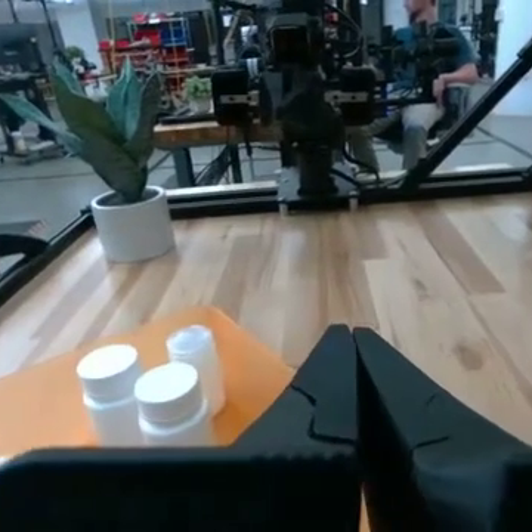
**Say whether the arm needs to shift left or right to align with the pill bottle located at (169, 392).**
Left.

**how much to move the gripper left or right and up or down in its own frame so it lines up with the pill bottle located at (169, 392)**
8.5 centimetres left, 8.8 centimetres down.

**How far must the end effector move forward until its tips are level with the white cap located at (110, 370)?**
13.7 centimetres.

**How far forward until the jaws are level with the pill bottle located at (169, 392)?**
11.4 centimetres.

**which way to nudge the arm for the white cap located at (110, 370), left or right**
Left.

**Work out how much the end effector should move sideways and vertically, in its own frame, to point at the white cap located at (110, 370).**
12.5 centimetres left, 8.9 centimetres down.

